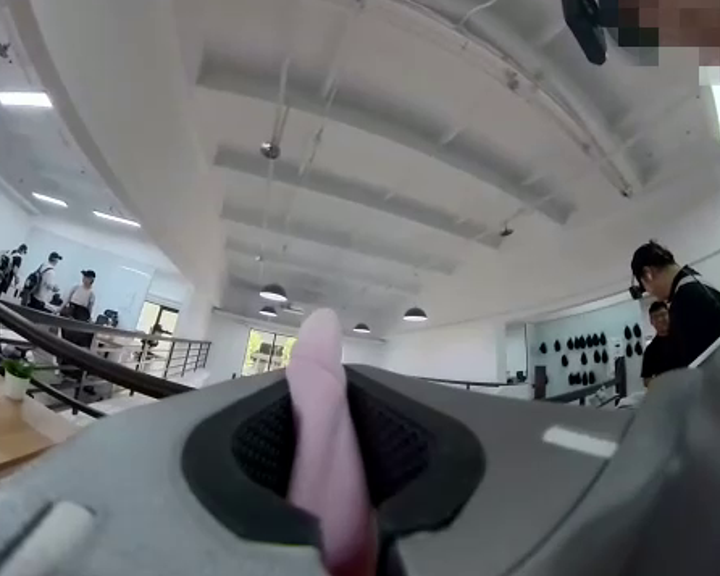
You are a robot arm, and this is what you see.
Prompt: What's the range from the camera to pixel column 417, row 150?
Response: 264.7 cm.

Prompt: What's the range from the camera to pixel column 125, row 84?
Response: 88.7 cm.

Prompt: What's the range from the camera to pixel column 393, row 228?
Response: 499.0 cm.

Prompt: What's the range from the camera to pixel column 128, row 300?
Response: 423.4 cm.

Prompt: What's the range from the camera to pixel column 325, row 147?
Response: 298.8 cm.

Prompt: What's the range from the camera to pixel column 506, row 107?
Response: 208.4 cm.

